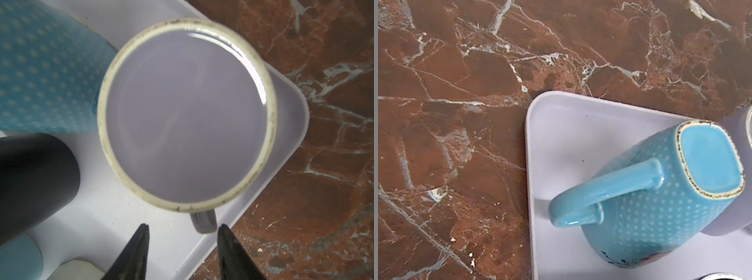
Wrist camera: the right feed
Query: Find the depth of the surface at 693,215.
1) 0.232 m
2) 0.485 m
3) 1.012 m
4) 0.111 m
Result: 1
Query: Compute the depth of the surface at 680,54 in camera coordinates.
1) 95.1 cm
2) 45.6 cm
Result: 2
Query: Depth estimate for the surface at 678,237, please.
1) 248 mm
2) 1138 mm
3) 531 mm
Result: 1
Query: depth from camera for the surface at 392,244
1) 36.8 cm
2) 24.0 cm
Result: 2
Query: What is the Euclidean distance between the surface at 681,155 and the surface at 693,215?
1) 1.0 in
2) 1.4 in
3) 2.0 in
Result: 2
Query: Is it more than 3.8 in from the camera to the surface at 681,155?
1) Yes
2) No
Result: 1
